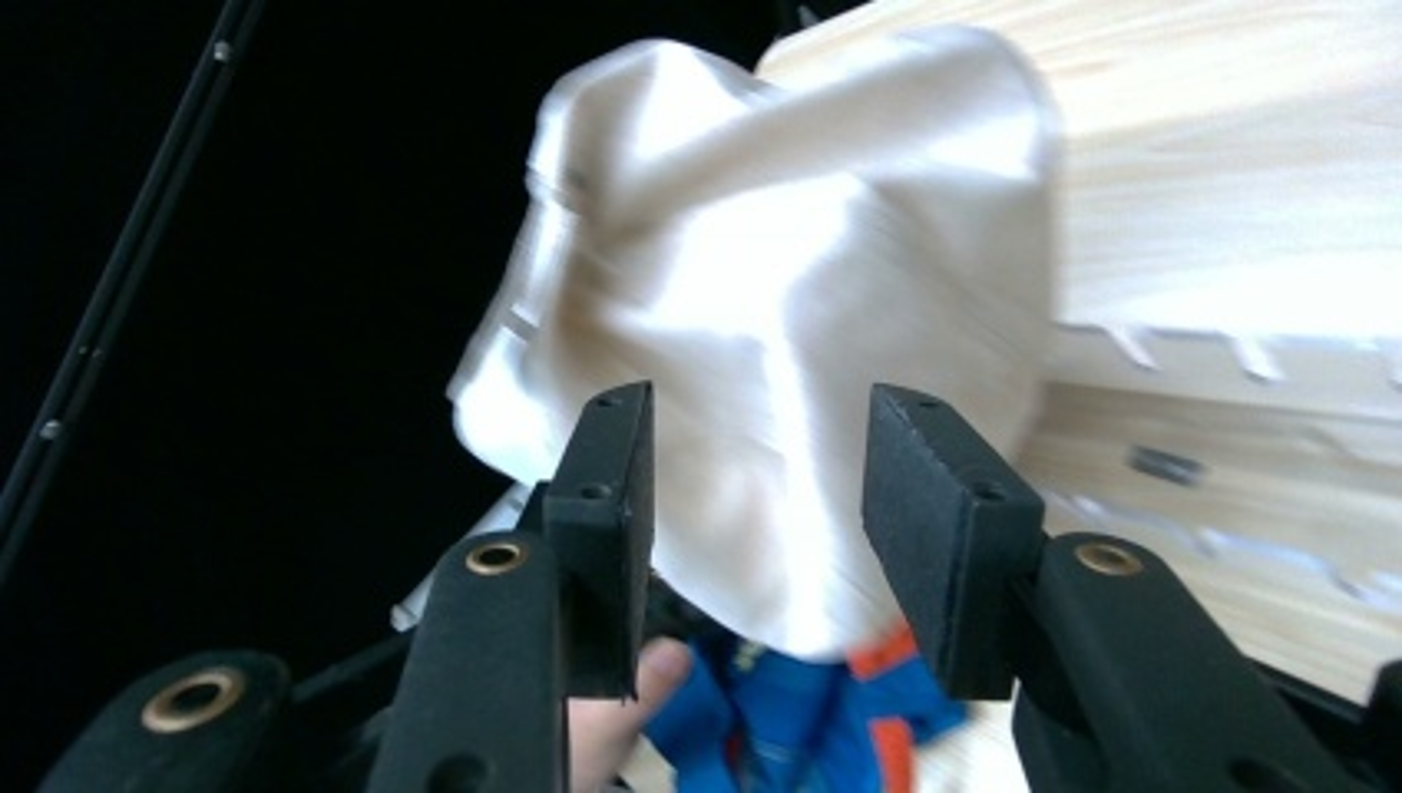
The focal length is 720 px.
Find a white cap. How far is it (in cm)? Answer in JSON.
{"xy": [778, 332], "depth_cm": 17.1}
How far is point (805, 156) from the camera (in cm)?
18.6
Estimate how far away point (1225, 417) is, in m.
0.273
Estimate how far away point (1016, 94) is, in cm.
18.6
